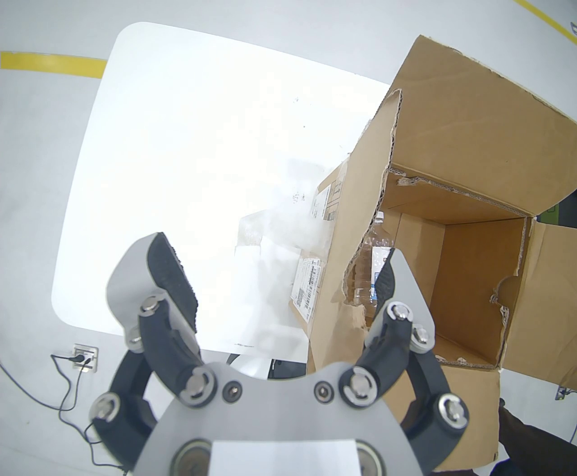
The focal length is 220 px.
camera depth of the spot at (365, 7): 109.0 centimeters
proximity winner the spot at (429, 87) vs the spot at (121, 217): the spot at (429, 87)
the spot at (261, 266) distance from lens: 40.8 centimeters
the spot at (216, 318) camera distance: 39.6 centimeters
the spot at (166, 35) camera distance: 38.4 centimeters
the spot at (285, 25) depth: 103.3 centimeters
